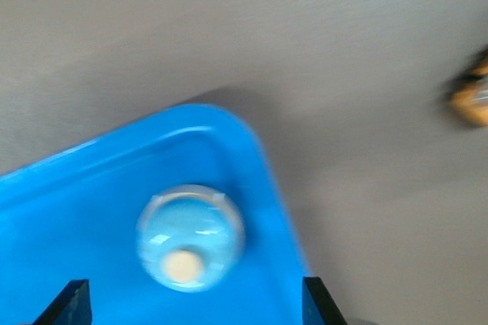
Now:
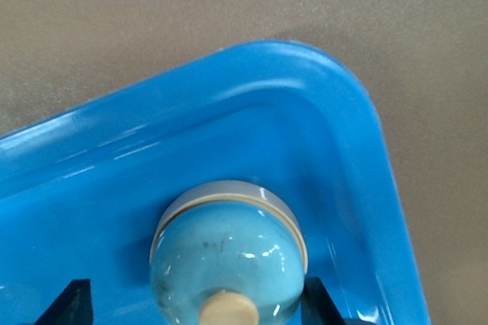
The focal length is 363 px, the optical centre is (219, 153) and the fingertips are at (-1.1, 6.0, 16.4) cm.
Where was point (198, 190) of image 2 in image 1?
[170, 190]
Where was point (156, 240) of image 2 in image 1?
[144, 223]
